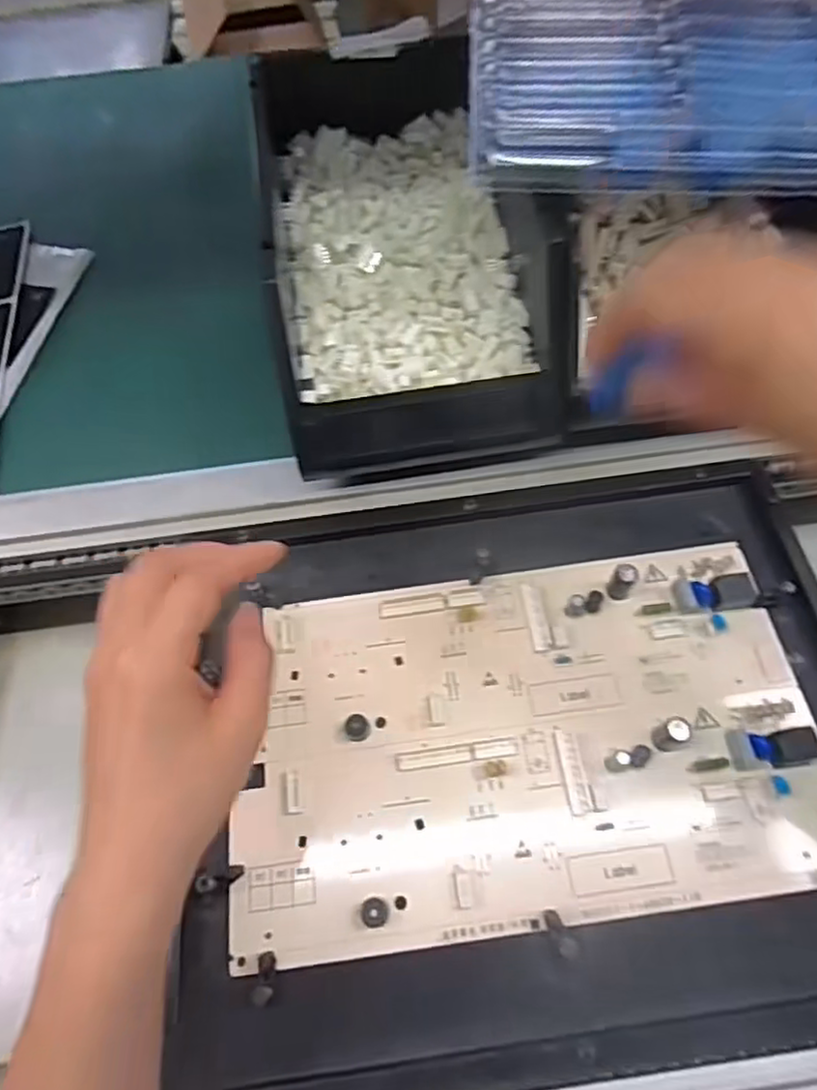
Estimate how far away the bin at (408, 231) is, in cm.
40.4
